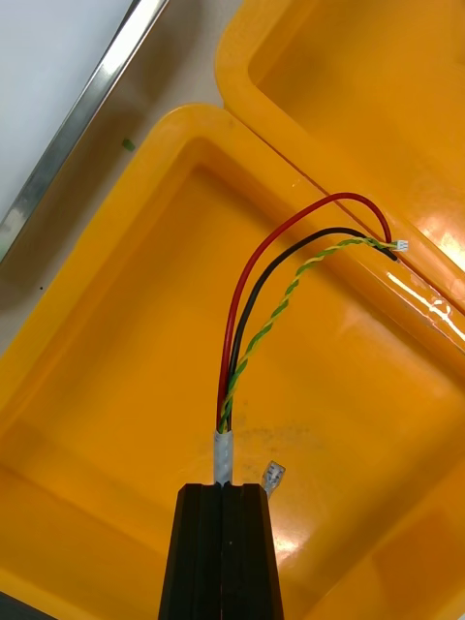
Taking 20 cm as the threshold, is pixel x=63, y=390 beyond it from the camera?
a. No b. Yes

b

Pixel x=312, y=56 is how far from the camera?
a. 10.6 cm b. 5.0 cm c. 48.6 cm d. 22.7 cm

d

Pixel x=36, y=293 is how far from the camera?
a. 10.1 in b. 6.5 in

a

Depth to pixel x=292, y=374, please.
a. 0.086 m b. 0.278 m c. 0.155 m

b

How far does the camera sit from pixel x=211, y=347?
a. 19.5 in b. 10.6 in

b

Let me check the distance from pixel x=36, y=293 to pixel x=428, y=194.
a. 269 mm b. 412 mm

a

